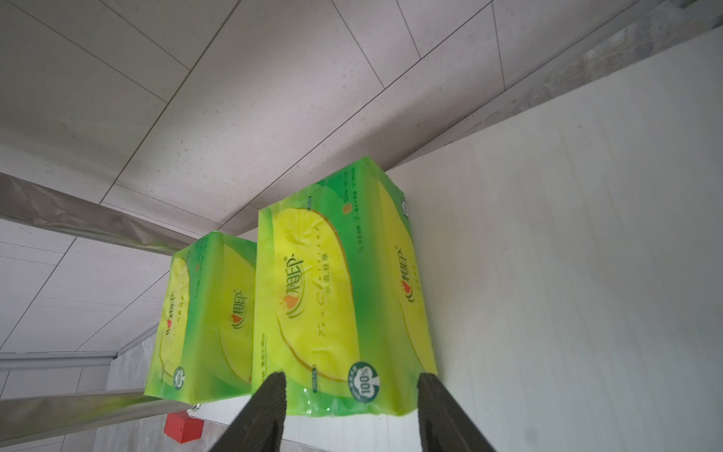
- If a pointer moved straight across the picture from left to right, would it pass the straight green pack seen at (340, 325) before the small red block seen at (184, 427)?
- No.
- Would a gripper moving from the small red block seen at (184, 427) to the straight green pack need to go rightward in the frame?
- Yes.
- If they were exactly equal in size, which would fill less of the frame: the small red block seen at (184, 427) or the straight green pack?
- The small red block.
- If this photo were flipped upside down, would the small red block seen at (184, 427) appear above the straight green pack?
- Yes.
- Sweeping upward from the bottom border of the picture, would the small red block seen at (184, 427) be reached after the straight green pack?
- No.
